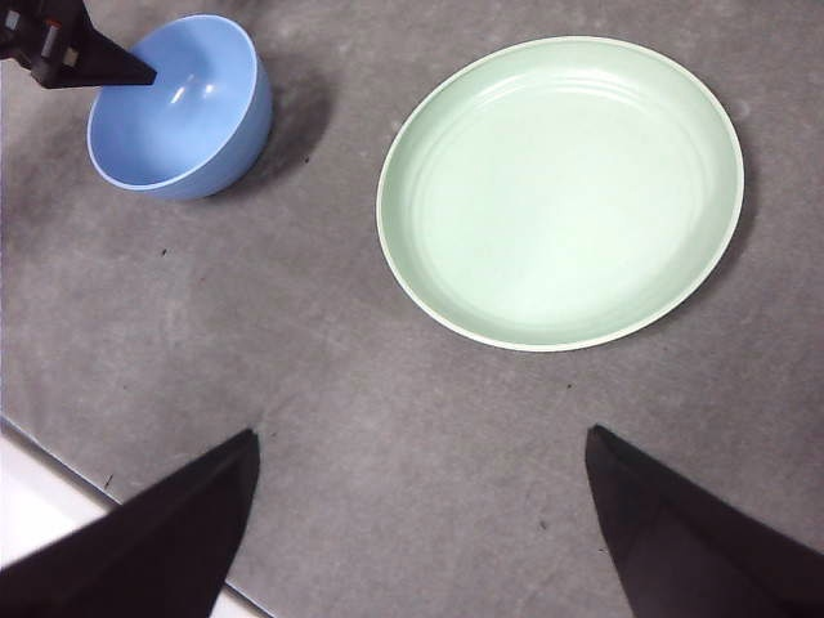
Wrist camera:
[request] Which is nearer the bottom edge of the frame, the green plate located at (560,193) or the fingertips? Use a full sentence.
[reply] The fingertips are nearer the bottom of the frame than the green plate located at (560,193).
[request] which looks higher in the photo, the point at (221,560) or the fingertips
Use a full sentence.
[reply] The fingertips are higher in the photo.
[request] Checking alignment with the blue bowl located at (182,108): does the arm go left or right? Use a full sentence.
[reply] Relative to my fingers, the blue bowl located at (182,108) is on my left.
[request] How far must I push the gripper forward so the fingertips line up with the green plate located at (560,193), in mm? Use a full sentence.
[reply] The forward distance from the fingertips along the gripper's axis to the green plate located at (560,193) is 246 mm.
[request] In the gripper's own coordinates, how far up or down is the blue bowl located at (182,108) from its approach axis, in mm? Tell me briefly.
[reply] You'd move 52 mm up.
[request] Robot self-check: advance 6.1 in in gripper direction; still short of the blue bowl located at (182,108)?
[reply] yes
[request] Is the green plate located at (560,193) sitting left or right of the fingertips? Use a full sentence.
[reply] For alignment with the green plate located at (560,193), the direction of travel is right.
